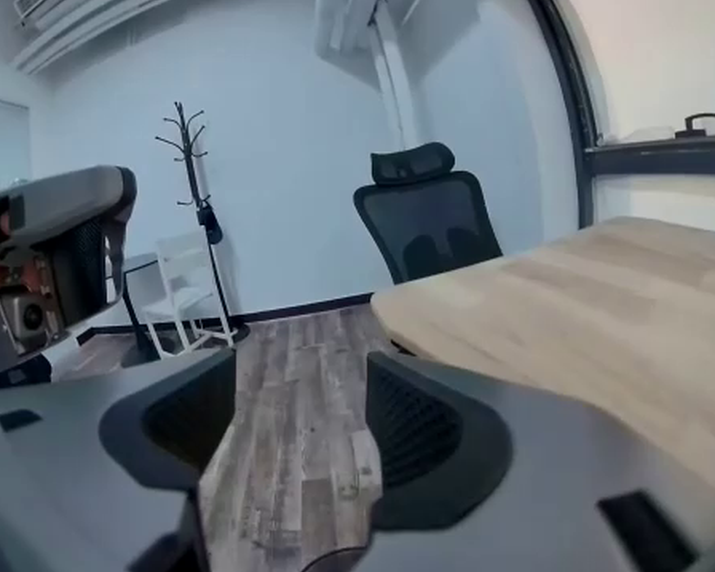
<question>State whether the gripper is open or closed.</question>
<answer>It is open.</answer>
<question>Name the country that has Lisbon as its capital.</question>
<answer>Lisbon is the capital of Portugal.</answer>
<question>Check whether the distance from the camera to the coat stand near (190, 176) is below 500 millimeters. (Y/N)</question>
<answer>N</answer>
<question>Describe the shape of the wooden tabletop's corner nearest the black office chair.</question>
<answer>The corner of the tabletop is rounded.</answer>
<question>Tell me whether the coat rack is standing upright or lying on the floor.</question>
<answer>The coat rack is standing upright.</answer>
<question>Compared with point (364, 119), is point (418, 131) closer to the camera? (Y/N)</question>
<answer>Y</answer>
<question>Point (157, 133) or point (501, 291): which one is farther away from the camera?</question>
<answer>The more distant is point (157, 133).</answer>
